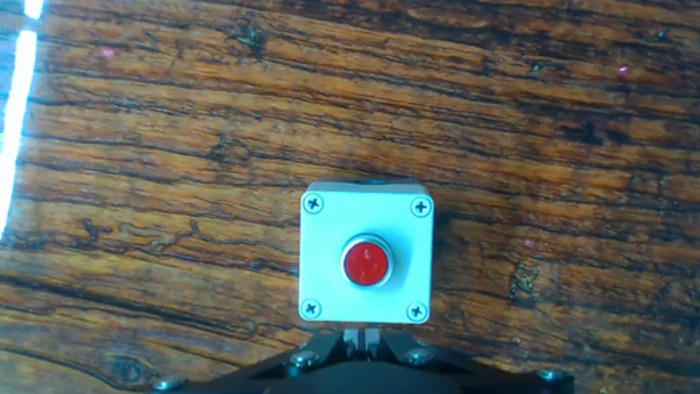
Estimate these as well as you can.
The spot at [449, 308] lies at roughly 16.7 in from the camera.
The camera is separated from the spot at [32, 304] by 17.1 in.
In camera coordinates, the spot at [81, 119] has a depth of 16.4 in.
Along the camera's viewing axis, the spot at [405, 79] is 15.9 in out.
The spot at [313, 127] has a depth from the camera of 16.2 in.
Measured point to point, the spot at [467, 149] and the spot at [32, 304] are 12.7 in apart.
